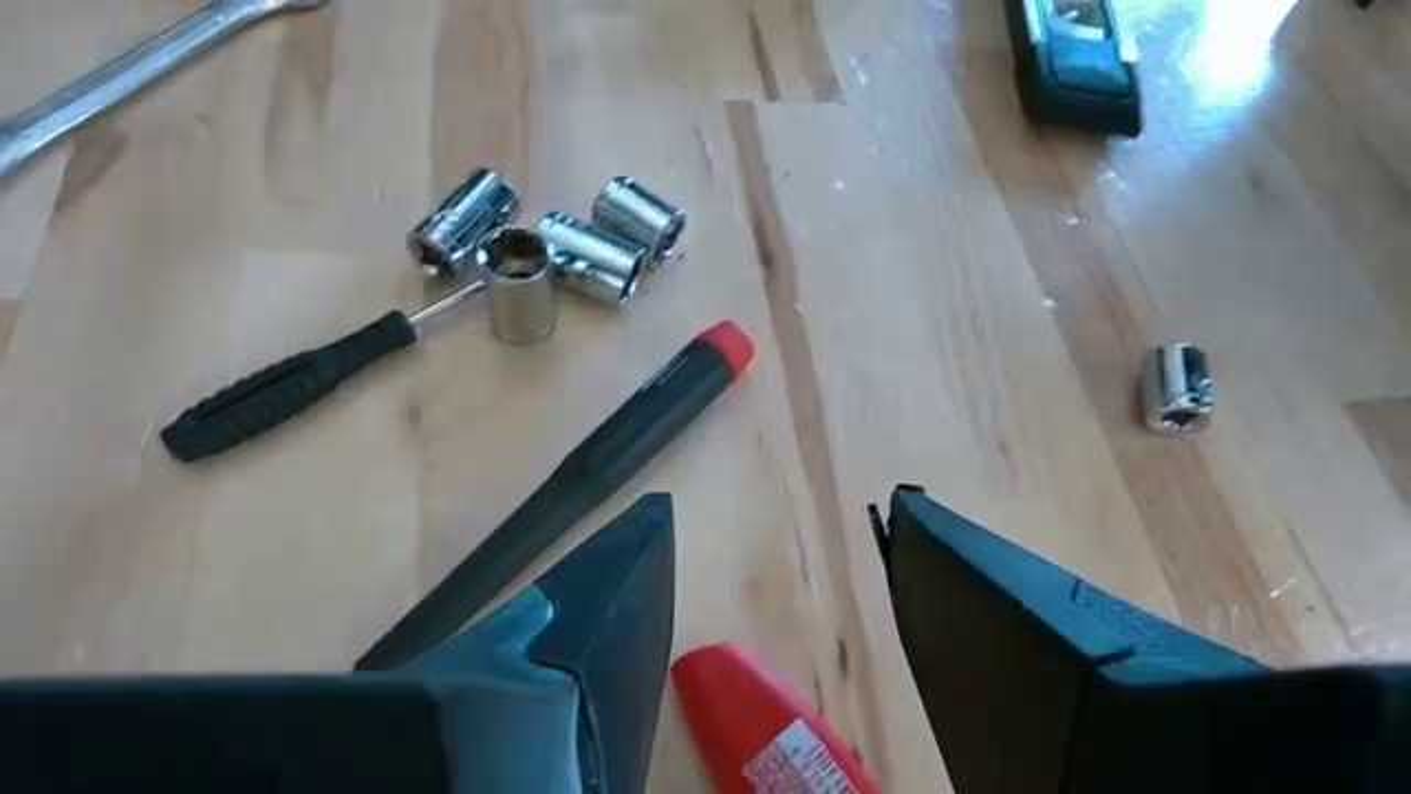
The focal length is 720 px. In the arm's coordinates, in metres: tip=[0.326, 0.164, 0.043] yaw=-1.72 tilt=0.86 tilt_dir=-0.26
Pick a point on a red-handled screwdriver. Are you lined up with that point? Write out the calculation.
Red-handled screwdriver: pixel (750, 728)
Where the gripper would land if lowered straight down: (732, 601)
Gap right in the image ≈ 0.002 m
Gap up in the image ≈ -0.026 m
Image right, in the arm's axes = (cos(yaw), sin(yaw)) = (cos(-1.72), sin(-1.72)) = (-0.149, -0.989)
Image up, in the arm's axes = (-sin(yaw), cos(yaw)) = (0.989, -0.149)
Move = gap right × image right + gap up × image up = 0.002 × (-0.149, -0.989) + (-0.026) × (0.989, -0.149) = (-0.026, 0.002) m
New position = tip + move = (0.326, 0.164) + (-0.026, 0.002) = (0.300, 0.166) m
Length of the move = √((-0.026)² + 0.002²) = 0.026 m
Lined up (within 0.02 m)? 0.026 ≥ 0.02, so no
